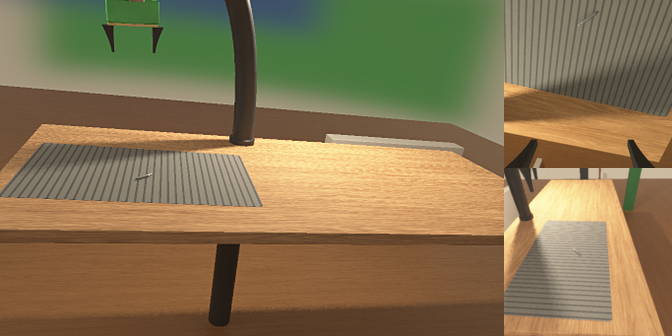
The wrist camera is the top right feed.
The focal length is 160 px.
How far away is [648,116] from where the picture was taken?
500mm

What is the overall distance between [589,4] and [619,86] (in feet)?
0.77

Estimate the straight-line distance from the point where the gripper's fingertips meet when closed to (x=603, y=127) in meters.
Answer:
0.38

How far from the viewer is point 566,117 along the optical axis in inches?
20.81

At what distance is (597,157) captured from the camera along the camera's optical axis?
65.63 inches

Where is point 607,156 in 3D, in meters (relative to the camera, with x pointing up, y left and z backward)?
(-0.741, -0.200, -1.647)

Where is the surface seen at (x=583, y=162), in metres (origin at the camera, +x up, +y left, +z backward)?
(-0.835, 0.050, -1.713)

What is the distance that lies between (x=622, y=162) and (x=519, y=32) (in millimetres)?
1653

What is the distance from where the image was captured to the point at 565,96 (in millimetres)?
496

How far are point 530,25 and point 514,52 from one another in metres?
0.09

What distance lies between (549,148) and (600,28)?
1560mm

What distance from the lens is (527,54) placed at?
0.45 meters

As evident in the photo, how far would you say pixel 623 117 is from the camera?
1.676 feet

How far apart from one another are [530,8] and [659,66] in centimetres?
36.7

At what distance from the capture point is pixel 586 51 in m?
0.43

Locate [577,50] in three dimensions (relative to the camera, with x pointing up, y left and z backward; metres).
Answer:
(0.091, 0.030, -0.433)

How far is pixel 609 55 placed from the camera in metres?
0.43

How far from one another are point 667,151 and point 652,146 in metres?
1.22

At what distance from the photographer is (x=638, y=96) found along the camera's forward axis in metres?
0.47
